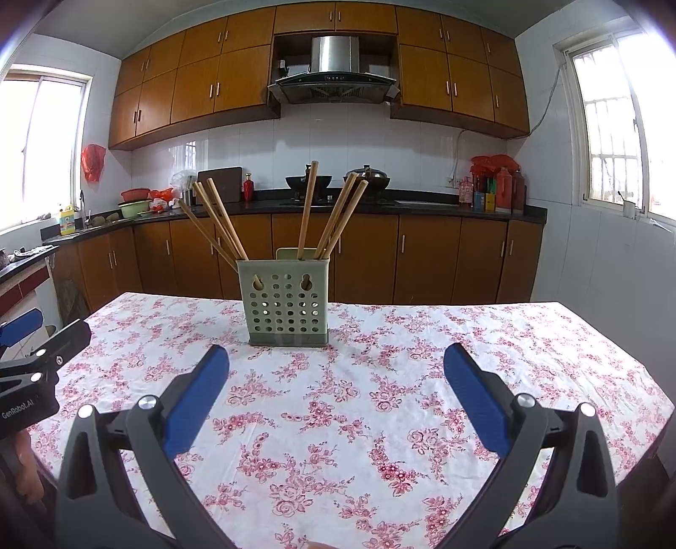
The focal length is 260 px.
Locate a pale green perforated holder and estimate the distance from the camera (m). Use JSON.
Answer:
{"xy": [287, 302], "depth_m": 0.360}

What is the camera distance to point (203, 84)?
130.4 centimetres

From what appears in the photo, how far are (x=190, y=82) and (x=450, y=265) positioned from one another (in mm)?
2266

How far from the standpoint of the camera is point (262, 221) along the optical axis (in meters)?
1.447

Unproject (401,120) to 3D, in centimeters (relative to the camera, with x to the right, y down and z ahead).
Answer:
(50.4, -122.0, 173.8)

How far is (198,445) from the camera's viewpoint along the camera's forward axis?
194mm

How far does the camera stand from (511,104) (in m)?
1.318

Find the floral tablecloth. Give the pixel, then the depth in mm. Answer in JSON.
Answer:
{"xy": [380, 401], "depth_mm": 278}

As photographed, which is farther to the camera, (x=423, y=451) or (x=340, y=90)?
(x=340, y=90)

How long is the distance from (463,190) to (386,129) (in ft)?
2.537

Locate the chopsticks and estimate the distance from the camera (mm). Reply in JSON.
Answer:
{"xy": [219, 222], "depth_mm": 307}

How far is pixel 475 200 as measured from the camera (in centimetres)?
177.2

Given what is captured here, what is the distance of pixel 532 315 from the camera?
1.538ft

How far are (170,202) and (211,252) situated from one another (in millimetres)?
852

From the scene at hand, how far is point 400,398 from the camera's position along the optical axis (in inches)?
11.11

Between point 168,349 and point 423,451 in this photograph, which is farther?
point 168,349

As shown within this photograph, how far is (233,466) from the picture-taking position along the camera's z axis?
181mm

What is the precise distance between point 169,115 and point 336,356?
2.087 m

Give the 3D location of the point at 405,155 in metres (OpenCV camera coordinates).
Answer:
(0.533, -0.940, 1.827)

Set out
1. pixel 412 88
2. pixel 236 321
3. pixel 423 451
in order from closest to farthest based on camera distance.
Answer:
1. pixel 423 451
2. pixel 236 321
3. pixel 412 88
